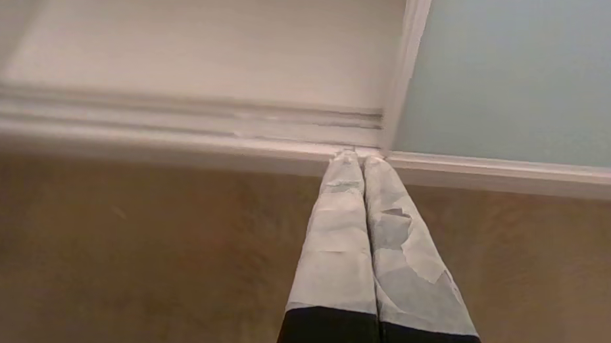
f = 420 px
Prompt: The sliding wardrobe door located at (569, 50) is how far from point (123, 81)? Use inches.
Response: approx 29.1 in

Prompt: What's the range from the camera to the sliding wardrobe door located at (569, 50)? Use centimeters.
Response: Depth: 51.1 cm.

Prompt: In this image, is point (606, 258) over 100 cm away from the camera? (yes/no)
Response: no

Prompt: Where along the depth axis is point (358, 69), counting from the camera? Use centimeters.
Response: The depth is 81.5 cm.

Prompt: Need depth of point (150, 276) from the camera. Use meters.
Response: Close to 0.717 m.

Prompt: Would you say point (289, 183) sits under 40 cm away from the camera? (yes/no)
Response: no

